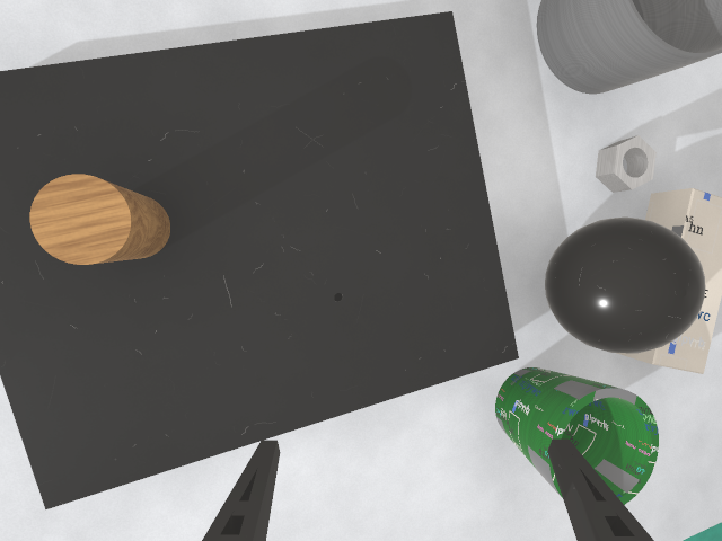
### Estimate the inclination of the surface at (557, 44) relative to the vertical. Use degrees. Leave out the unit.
6

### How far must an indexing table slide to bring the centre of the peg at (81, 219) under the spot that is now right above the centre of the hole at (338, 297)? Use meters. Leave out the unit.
0.09

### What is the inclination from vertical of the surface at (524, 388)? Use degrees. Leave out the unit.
8

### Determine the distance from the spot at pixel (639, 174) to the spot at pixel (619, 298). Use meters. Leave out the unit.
0.10

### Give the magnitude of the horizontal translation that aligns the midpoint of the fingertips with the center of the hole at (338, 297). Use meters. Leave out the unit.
0.03

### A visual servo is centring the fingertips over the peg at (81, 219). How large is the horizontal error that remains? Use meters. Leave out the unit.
0.11

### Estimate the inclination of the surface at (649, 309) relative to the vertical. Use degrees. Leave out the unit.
66

